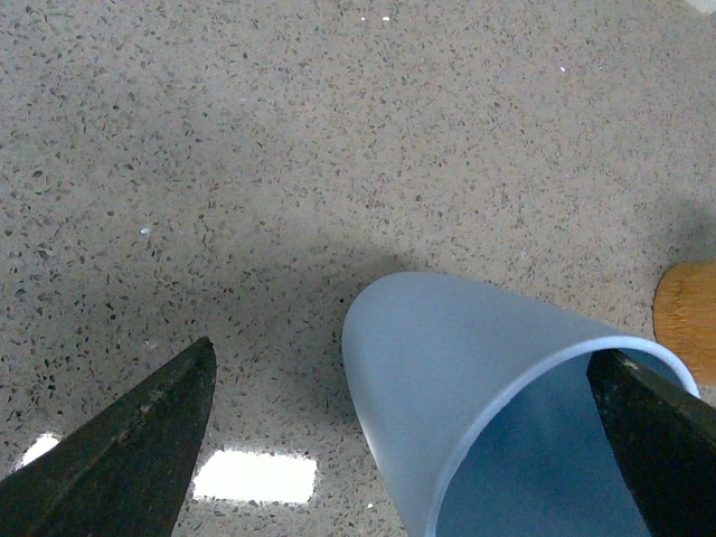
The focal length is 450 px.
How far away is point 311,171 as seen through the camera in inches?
7.90

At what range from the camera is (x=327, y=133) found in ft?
0.676

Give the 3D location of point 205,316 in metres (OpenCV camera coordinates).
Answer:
(-0.060, 0.016, 0.175)

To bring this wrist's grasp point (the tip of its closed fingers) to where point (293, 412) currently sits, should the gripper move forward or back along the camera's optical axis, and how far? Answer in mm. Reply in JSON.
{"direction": "forward", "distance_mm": 83}

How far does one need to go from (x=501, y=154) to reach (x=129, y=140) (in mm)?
185

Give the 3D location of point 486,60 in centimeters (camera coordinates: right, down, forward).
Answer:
(7.3, -12.2, 25.2)

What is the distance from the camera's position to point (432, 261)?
0.220 metres

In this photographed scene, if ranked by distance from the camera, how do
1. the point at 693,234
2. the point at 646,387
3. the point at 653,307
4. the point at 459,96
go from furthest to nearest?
the point at 693,234
the point at 653,307
the point at 459,96
the point at 646,387

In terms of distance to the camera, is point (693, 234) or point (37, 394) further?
point (693, 234)

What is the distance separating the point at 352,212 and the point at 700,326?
21.5 centimetres

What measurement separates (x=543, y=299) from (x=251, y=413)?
0.541ft

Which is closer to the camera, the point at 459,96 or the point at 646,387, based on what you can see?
the point at 646,387

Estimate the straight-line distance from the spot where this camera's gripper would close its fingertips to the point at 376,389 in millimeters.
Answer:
22

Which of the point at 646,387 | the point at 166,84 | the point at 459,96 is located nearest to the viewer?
the point at 646,387

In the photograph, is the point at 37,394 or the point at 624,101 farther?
the point at 624,101

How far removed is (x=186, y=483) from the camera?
9.0 centimetres

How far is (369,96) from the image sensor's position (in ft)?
0.714

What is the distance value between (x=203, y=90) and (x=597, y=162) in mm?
235

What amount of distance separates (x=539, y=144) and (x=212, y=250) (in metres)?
0.196

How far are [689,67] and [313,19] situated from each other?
0.304 m

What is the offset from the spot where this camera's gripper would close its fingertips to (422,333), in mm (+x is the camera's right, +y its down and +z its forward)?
(7, -3, 15)

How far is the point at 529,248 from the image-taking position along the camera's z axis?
0.246 meters

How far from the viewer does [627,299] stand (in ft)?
0.897

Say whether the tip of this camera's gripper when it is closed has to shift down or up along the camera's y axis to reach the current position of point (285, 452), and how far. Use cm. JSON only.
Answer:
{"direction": "down", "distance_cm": 5.4}

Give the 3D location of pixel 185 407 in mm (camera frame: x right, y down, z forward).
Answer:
(-33, 26, 86)

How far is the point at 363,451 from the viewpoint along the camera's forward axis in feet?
0.641

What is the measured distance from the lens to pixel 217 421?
17.3cm
